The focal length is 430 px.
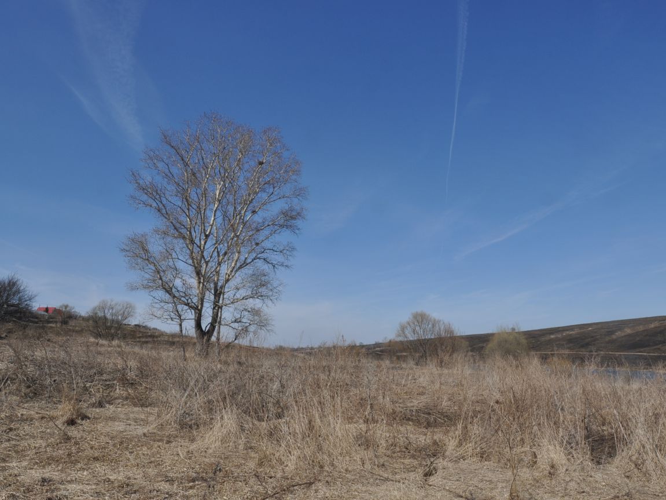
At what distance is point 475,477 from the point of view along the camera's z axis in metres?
4.57

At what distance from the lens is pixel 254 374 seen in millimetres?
8045

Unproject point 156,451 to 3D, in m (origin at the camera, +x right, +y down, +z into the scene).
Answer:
(-2.13, 2.43, 5.28)

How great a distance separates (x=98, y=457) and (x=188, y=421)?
1846 millimetres

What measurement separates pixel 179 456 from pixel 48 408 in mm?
3726

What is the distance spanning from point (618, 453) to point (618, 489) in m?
1.23

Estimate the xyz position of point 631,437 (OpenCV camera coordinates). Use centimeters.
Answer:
(390, 245, 547)

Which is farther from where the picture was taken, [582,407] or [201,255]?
[201,255]

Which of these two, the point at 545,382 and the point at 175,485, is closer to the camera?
the point at 175,485

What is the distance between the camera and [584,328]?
251ft

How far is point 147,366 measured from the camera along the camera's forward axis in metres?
9.75

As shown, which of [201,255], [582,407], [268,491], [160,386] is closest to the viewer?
[268,491]

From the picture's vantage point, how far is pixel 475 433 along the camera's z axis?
18.7 ft

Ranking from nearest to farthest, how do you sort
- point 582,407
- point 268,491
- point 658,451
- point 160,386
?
1. point 268,491
2. point 658,451
3. point 582,407
4. point 160,386

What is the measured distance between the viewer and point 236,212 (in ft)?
58.1

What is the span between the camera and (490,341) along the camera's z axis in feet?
128

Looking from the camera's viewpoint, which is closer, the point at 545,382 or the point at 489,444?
the point at 489,444

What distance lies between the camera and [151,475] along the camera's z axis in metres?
4.36

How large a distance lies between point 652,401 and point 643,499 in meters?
3.19

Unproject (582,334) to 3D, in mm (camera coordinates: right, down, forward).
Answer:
(40138, 13632, 67708)

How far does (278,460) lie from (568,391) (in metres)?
5.17

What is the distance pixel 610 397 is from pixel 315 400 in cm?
530

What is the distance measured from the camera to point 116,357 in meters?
10.8
